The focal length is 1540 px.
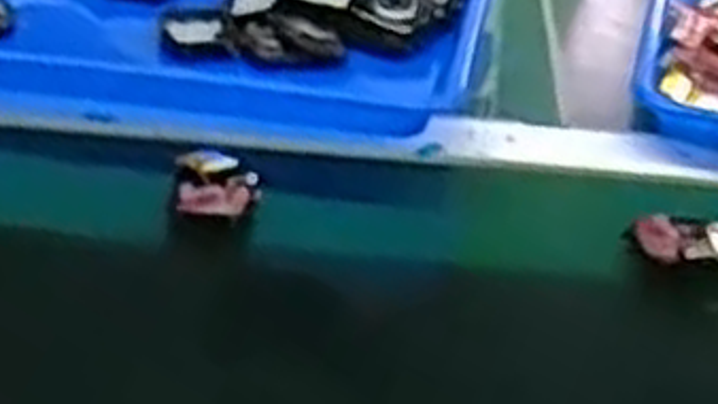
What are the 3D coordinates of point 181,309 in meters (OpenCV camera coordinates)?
(-0.080, 0.048, 0.700)

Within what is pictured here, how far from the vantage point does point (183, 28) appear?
2.640ft

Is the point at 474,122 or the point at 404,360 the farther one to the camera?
the point at 474,122

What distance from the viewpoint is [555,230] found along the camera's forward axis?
73.3cm

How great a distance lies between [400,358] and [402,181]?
0.109 metres

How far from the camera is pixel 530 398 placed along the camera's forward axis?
27.33 inches

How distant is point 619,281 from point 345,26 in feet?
0.715

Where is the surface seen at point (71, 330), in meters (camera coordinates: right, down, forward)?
(-0.133, 0.060, 0.721)

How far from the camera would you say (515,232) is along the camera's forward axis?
0.731 meters

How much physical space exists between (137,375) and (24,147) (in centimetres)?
17.6

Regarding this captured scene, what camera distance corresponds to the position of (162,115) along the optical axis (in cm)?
79.4

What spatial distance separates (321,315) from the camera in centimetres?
70.2

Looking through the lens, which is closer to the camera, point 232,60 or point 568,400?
point 568,400

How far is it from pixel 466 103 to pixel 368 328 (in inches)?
6.22

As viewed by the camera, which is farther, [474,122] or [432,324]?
[474,122]

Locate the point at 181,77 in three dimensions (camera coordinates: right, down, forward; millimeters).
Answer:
(-90, -63, 796)

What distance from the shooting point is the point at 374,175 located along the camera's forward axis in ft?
2.512

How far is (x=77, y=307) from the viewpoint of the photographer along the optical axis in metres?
0.718

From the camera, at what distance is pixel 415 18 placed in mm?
829

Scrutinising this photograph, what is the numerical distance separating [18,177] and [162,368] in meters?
0.189

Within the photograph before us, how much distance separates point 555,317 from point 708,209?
0.371 feet
